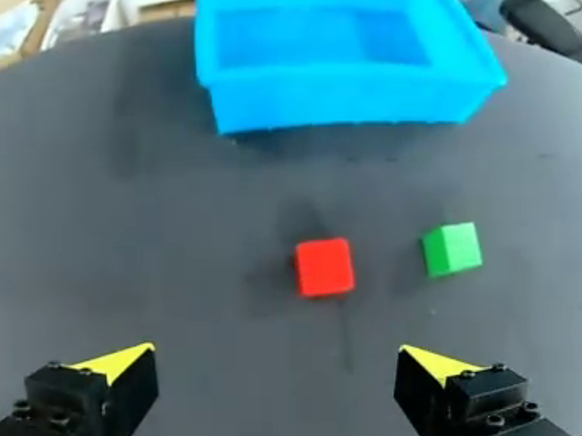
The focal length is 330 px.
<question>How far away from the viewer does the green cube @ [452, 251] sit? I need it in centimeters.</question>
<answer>19.8cm.</answer>
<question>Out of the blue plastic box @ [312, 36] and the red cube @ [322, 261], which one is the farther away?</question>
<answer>The blue plastic box.</answer>
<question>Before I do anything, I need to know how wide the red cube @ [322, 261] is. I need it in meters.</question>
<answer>0.032m.</answer>
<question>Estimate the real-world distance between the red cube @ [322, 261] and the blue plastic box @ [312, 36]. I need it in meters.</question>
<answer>0.217m.</answer>
